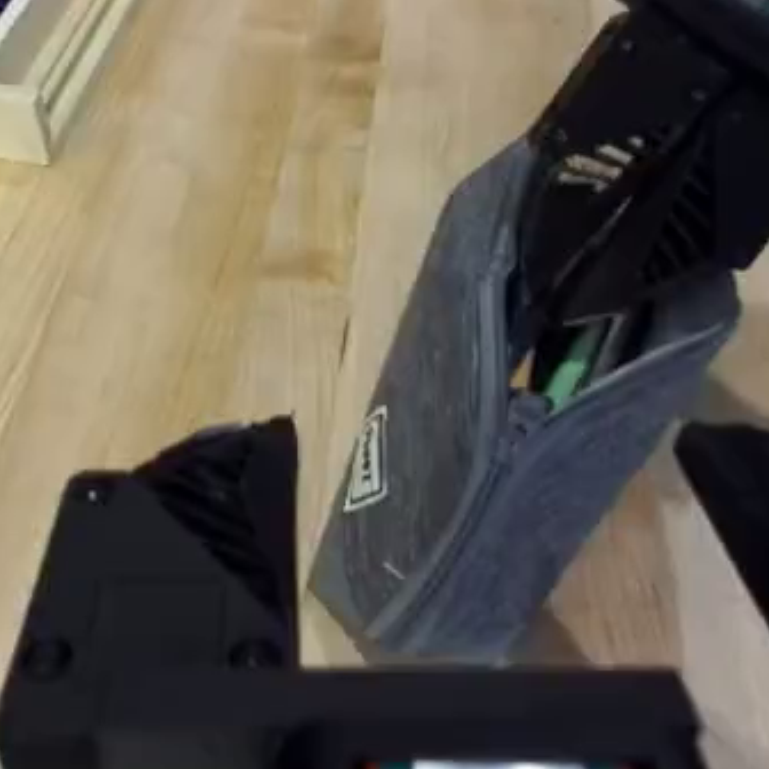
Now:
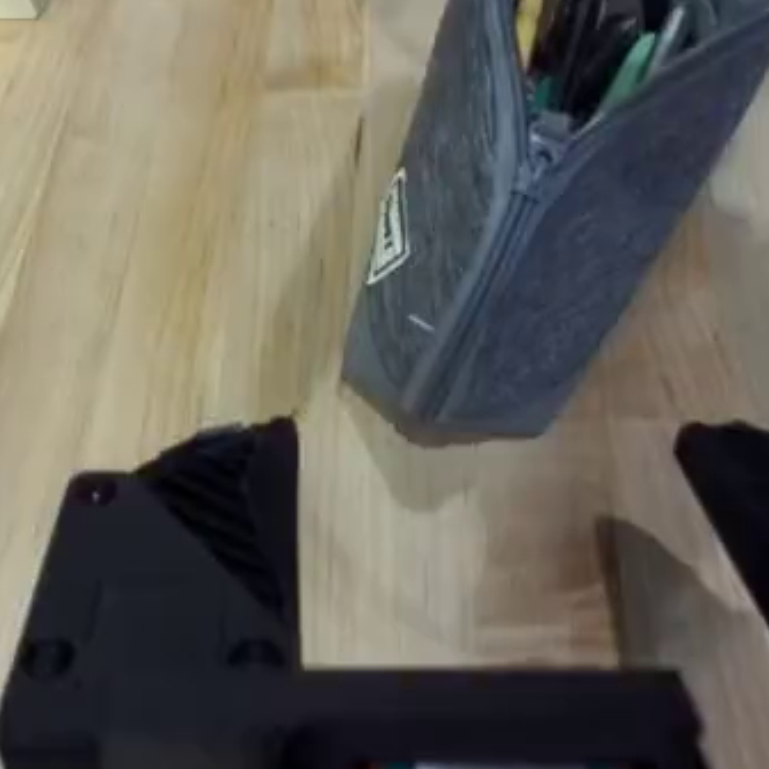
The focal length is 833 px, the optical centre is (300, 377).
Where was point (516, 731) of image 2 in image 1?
on the gripper
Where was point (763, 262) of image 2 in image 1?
[699, 515]
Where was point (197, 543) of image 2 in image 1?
on the gripper
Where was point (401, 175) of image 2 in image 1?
[383, 411]
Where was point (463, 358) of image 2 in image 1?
[433, 610]
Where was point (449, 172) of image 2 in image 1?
[437, 430]
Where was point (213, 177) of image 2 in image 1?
[204, 357]
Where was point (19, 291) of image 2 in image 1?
[1, 452]
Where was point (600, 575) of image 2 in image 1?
out of view
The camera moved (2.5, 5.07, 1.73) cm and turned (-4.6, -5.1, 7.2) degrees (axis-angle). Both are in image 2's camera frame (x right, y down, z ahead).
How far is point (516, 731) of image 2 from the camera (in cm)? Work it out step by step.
Same point in image 1: it moves with the camera, so can't triangulate
Depth by eye ≈ 10.1 cm
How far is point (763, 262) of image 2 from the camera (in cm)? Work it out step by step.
Same point in image 1: (699, 515)
Lens distortion: small
Corrected for the turn = (699, 515) rotated by (4.6, 5.1, -7.2) degrees = (802, 395)
Parallax in y = 395 - 262 = 133 px
Pixels from centre = 395 - 377 = 18 px
Depth = (focal length × move down - pixels from centre × move ahead) / parallax = (833 × 5.07 - 18 × 1.73) / 133 = (4223.31 - 31.14) / 133 = 4192.17 / 133 = 31.5 cm
